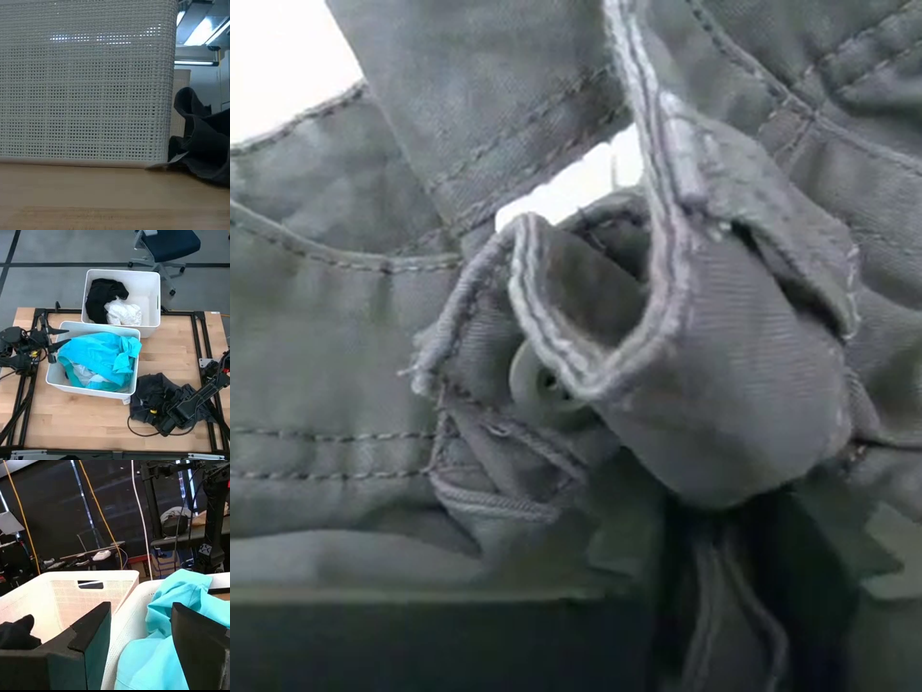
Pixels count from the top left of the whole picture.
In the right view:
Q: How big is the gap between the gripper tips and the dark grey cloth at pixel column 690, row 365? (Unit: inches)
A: 1.7
